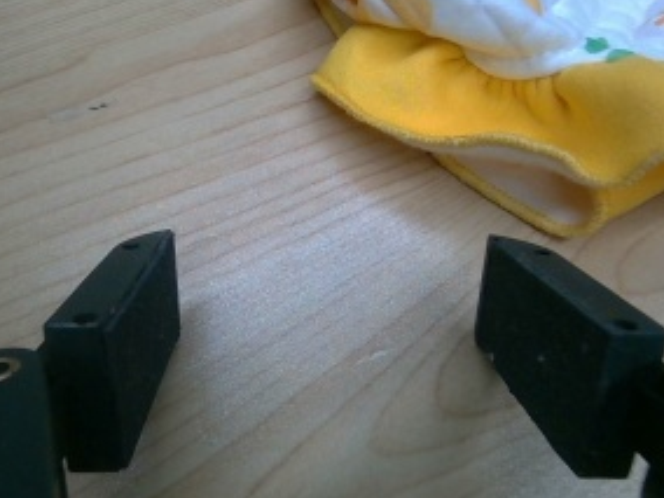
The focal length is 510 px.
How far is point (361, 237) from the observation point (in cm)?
12.0

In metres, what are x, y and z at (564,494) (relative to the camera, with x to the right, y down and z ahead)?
(0.043, 0.045, 0.098)

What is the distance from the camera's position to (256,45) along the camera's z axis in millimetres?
148

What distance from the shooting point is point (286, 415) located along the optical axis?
0.325ft

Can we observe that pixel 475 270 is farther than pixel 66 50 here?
No

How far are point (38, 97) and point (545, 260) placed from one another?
13.1 cm

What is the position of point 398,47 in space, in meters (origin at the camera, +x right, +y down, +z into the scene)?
(0.016, -0.050, 0.128)

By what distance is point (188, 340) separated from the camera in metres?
0.104

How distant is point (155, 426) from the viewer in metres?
0.095

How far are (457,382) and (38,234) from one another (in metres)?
0.098

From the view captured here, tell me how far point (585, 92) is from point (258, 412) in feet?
0.318

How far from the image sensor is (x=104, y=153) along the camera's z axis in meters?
0.124

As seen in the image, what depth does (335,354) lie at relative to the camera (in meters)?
0.106

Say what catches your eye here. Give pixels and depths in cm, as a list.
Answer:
- yellow frill [534,111]: 12.4 cm

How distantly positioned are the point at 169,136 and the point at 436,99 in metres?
0.068

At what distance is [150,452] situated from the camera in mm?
93

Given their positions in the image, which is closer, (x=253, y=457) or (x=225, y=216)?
(x=253, y=457)

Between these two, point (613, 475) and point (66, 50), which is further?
point (66, 50)
